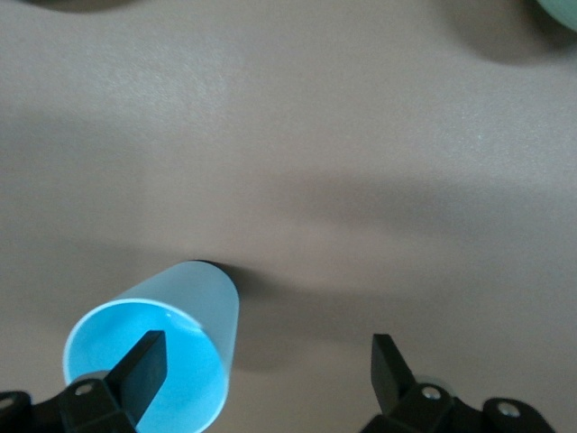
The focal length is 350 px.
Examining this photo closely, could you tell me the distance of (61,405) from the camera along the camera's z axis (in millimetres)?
98

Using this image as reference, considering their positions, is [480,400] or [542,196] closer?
[542,196]

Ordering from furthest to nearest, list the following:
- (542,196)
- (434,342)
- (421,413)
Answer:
1. (434,342)
2. (542,196)
3. (421,413)

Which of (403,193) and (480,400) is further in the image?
(480,400)

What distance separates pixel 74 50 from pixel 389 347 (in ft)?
0.778

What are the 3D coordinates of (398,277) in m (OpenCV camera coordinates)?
(0.073, 0.039, 0.238)

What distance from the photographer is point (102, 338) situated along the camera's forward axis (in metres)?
0.183

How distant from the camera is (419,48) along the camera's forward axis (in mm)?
206

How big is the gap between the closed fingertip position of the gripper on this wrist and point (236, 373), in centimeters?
10.8

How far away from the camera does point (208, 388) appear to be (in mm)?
183

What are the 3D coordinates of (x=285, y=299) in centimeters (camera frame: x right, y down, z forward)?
(-0.4, 5.5, 24.2)

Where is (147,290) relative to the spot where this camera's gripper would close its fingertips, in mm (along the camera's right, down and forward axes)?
(-59, -28, 4)

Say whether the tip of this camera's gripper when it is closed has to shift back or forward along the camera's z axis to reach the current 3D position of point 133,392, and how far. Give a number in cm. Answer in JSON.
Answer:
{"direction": "back", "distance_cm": 4.3}

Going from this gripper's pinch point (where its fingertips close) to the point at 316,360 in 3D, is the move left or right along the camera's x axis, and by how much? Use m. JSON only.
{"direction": "right", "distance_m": 0.029}

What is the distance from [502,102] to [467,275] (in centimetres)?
11.3

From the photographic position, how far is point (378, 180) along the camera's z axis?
224mm

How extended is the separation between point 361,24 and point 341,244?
0.440 ft

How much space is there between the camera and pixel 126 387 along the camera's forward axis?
11.7 centimetres

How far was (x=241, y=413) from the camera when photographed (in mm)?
263

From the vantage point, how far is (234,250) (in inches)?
9.23

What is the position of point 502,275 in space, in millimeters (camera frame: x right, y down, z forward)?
(145, 38, 238)

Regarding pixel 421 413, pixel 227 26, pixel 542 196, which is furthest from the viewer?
pixel 542 196

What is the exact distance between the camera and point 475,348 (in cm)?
25.0

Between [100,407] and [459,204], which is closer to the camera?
[100,407]

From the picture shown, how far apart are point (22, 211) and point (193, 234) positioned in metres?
0.114

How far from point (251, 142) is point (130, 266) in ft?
0.388

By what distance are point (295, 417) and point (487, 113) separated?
25.1 centimetres
